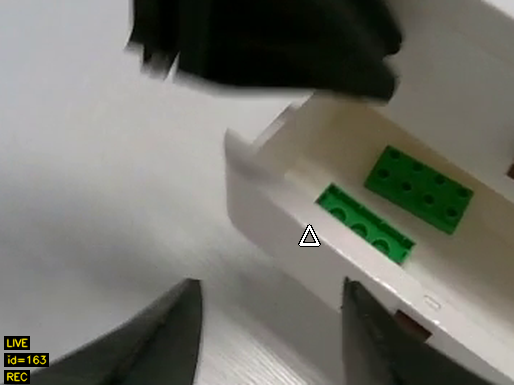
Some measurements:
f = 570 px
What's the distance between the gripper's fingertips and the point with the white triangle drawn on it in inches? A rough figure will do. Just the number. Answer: 5
